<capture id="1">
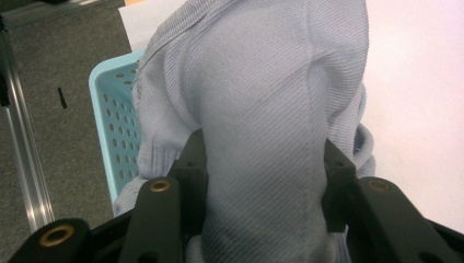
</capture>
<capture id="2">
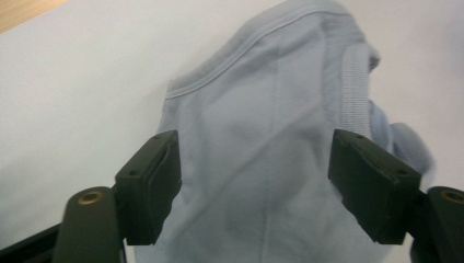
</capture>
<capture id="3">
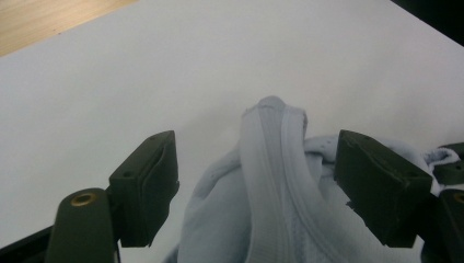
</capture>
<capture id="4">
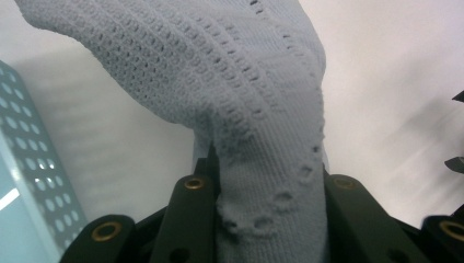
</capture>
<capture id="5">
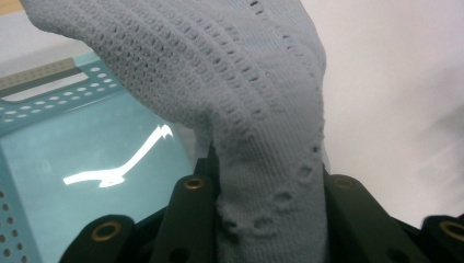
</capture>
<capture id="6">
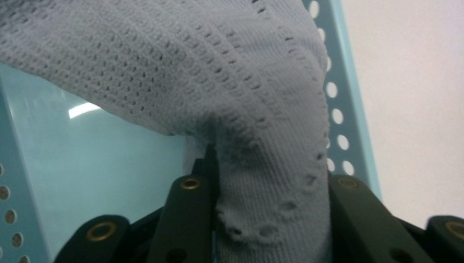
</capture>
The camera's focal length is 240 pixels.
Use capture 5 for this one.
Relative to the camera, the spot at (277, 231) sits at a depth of 6.6 cm.
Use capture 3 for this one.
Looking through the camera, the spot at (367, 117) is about 25.8 cm away.
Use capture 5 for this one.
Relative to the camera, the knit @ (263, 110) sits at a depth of 6.8 cm.
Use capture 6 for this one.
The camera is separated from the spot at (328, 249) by 6.7 cm.
